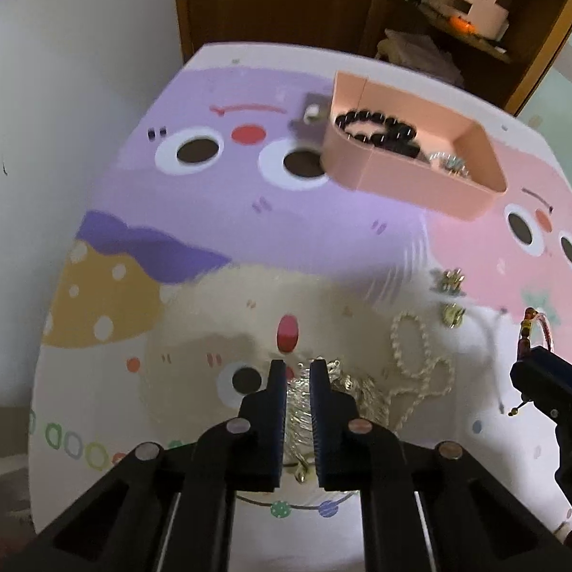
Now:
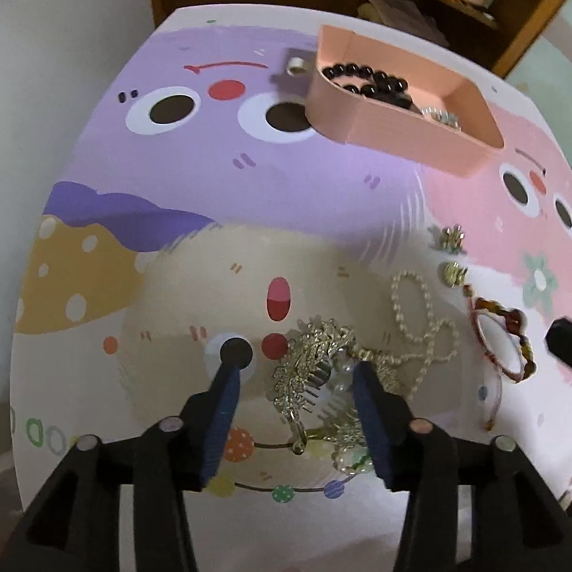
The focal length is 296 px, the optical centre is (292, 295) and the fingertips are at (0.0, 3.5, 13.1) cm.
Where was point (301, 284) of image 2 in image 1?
[309, 321]
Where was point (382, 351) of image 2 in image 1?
[378, 384]
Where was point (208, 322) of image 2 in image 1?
[224, 351]
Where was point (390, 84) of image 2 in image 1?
[400, 132]
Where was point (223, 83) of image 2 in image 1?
[246, 127]
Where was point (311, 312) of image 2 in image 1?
[315, 347]
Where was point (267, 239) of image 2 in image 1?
[280, 278]
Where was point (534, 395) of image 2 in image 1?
[531, 428]
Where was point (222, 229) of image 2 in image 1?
[239, 268]
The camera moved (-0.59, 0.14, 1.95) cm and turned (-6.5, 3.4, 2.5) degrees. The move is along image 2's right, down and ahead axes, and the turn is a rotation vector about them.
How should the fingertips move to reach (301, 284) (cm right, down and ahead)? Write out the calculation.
Match in image 1: (309, 321)
Lens distortion: small
Corrected for the turn = (309, 321) rotated by (6.5, -3.4, -2.5) degrees = (292, 287)
Parallax in x = 292 - 301 = -9 px, too small to triangulate
Estimated depth ≈ 17.4 cm
Right of the camera = (x - centre x) · depth / focal length = (301 - 292) · 17.4 / 296 = 0.5 cm
Down from the camera = (y - centre y) · depth / focal length = (284 - 295) · 17.4 / 296 = -0.6 cm
Offset = (right, down, depth) - fingertips = (0.5, -0.6, 17.4) - (0.0, 3.5, 13.1) = (0.5, -4.1, 4.3) cm
Would closing now pinch that exact spot? no
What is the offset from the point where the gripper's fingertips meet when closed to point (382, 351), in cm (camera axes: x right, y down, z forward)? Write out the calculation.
Match in image 1: (378, 384)
Lens distortion: too large to triangulate
Estimated depth ≈ 17.0 cm
Right of the camera ≈ 5.4 cm
Down from the camera ≈ 3.3 cm
Offset = (right, down, depth) - fingertips = (5.4, 3.3, 17.0) - (0.0, 3.5, 13.1) = (5.4, -0.2, 3.9) cm
Would closing now pinch that exact spot? no
